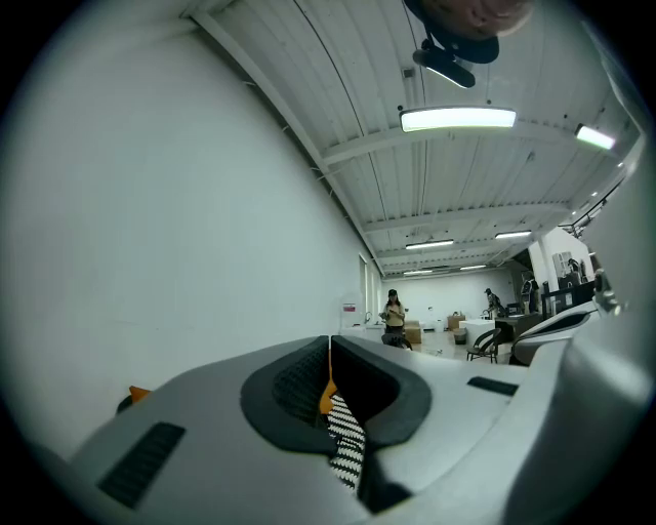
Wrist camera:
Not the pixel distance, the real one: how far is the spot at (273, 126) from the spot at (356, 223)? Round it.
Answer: 2.0 meters
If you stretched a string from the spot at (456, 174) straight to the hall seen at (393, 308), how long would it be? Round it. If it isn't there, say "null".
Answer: 2.5 meters
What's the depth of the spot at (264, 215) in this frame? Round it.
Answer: 1.0 meters
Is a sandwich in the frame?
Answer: No
